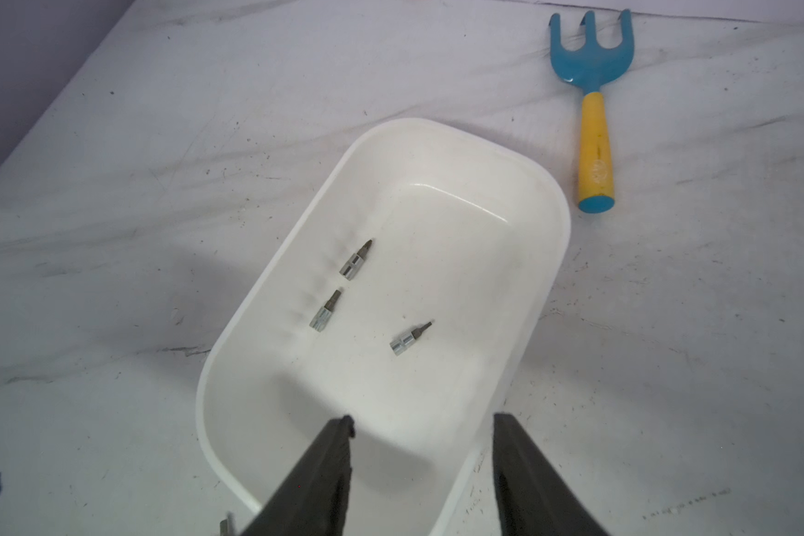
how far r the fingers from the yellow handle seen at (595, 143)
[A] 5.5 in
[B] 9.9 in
B

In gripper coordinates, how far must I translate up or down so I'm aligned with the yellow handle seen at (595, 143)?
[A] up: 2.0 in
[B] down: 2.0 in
A

